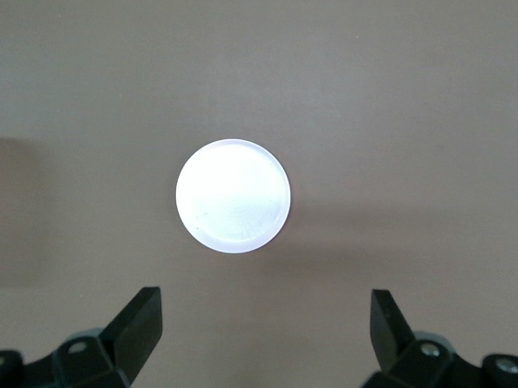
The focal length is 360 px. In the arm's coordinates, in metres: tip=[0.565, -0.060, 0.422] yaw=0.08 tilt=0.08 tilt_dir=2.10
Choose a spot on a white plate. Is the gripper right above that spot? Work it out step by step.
White plate: pixel (233, 187)
Going straight down, the gripper lands at: (293, 194)
Offset right in the picture: about -0.096 m
Offset up in the picture: about 0.012 m
Picture right, in the arm's axes = (cos(yaw), sin(yaw)) = (cos(0.08), sin(0.08)) = (0.997, 0.080)
Picture up, in the arm's axes = (-sin(yaw), cos(yaw)) = (-0.080, 0.997)
Move = offset right * picture right + offset up * picture up = -0.096 * (0.997, 0.080) + 0.012 * (-0.080, 0.997) = (-0.097, 0.004) m
Target = tip + move = (0.565, -0.060) + (-0.097, 0.004) = (0.468, -0.056) m
Length of the move = sqrt((-0.097)^2 + 0.004^2) = 0.097 m
Lined up (within 0.02 m)? 0.097 >= 0.02, so no
